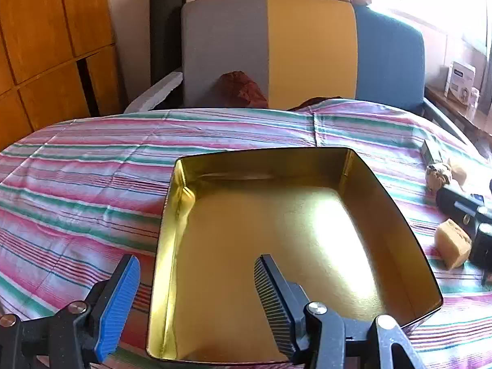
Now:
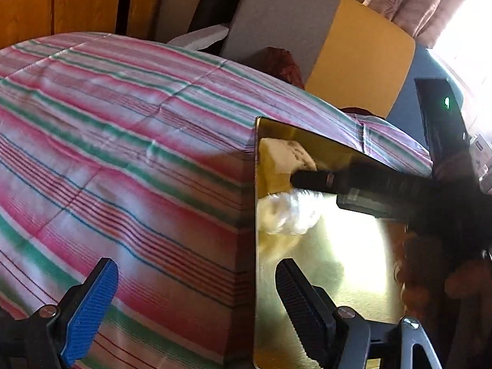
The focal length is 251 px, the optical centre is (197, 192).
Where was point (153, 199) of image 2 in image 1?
[108, 251]
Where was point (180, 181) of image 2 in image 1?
[128, 232]
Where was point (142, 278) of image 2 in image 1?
hidden
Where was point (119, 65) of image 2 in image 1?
[83, 148]
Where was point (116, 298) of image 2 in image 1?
hidden
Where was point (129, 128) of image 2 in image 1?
[91, 201]
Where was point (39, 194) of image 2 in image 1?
[34, 265]
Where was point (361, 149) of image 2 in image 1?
[313, 140]
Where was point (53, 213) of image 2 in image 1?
[44, 276]
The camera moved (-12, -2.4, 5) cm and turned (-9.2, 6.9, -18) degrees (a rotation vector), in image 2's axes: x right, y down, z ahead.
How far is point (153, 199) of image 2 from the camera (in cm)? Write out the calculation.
Match in image 1: (108, 251)
Lens distortion: too large to triangulate
Estimated depth: about 24.6 cm
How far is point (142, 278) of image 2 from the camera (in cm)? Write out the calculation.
Match in image 1: hidden, so can't triangulate
Estimated depth: about 19.2 cm
